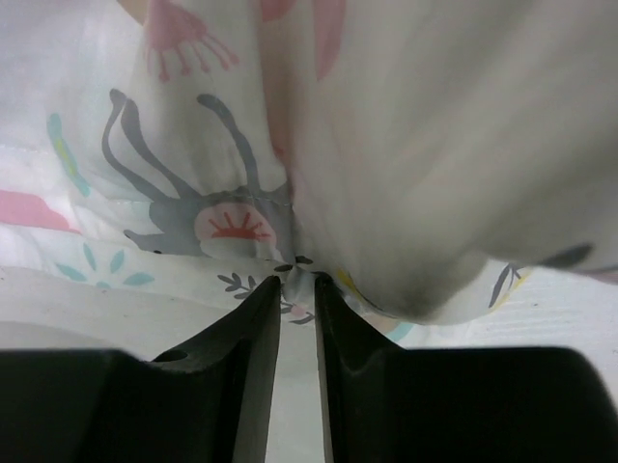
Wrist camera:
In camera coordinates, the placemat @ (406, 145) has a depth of 11.1 centimetres.
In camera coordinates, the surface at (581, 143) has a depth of 10.6 centimetres.
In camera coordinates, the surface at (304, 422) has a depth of 20.6 centimetres.
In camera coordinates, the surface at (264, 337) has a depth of 9.8 centimetres.
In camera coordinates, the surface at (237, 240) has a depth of 13.8 centimetres.
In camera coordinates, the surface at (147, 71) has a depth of 9.7 centimetres.
